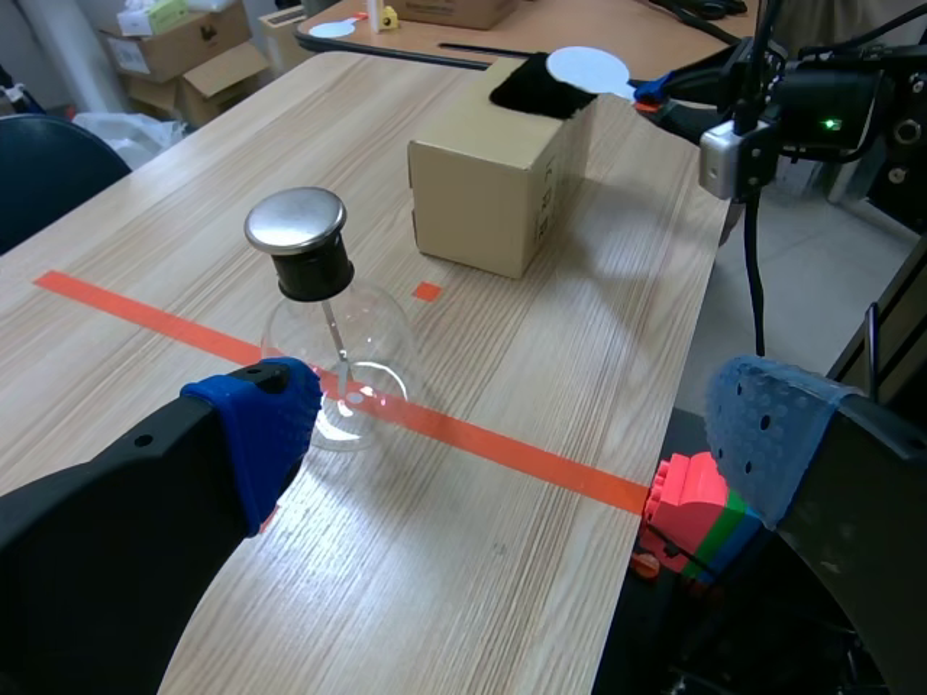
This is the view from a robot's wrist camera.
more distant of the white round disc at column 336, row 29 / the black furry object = the white round disc
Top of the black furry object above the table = 115 mm
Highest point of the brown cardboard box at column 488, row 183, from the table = 105 mm
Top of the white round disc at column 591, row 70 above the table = 119 mm
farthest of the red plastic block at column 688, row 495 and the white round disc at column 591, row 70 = the white round disc
